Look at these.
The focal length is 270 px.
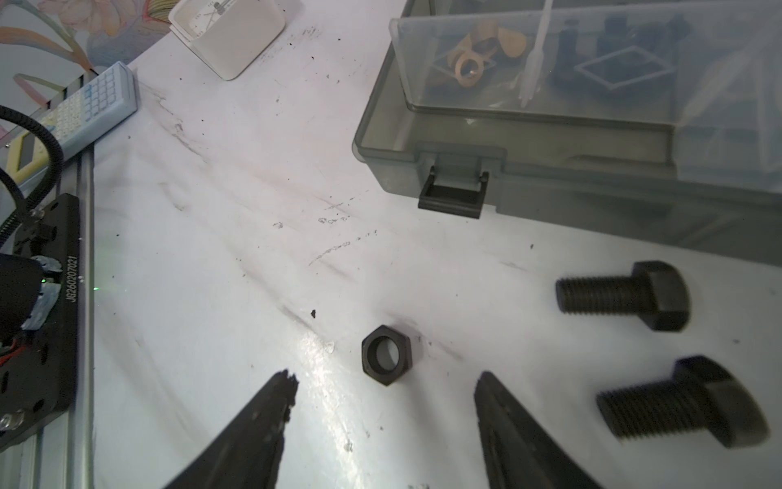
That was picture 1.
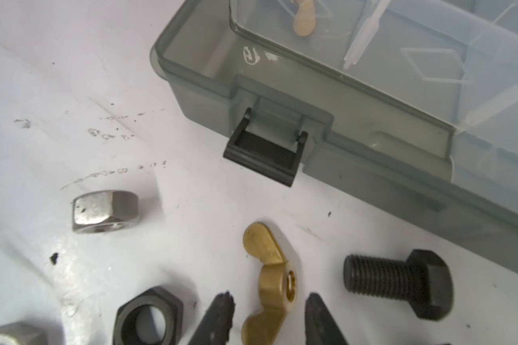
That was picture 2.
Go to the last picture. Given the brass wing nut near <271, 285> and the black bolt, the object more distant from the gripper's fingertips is the black bolt.
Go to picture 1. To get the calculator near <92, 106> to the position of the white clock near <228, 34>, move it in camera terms 7 inches right, 1 inch up and 2 inches back.
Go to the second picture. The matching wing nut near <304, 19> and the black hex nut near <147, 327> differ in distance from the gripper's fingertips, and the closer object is the black hex nut.
